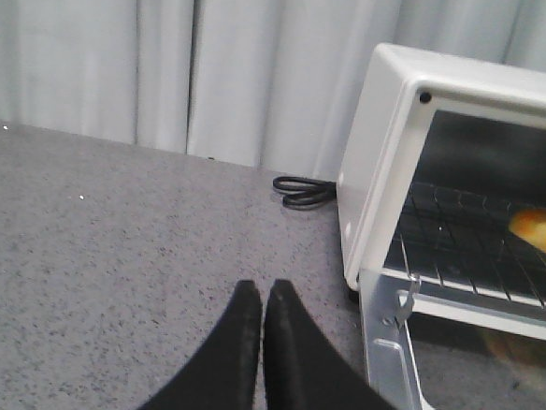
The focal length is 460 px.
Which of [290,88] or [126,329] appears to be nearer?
[126,329]

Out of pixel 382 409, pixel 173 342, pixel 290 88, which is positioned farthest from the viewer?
pixel 290 88

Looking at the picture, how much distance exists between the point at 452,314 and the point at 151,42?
1.558ft

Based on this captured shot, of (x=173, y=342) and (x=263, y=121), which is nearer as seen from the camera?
(x=173, y=342)

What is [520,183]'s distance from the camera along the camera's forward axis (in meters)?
0.520

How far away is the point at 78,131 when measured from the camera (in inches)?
25.76

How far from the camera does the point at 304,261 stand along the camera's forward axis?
0.455 metres

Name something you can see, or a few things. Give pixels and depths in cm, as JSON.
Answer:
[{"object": "white curtain", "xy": [152, 62], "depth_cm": 60.0}]

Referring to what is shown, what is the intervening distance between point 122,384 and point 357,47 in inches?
18.14

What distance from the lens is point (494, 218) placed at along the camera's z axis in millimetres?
527

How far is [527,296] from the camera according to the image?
0.388 metres

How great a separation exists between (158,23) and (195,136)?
0.503 ft

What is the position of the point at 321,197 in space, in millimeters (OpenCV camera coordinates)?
(61, -10, 582)

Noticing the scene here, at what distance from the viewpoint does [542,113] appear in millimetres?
303

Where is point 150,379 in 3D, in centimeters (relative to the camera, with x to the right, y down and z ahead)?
(-7.8, 11.1, 30.3)

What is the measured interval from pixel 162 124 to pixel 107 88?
85 mm

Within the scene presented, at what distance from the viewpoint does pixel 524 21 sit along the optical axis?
576 mm

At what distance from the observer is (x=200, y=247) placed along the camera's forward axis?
448 millimetres
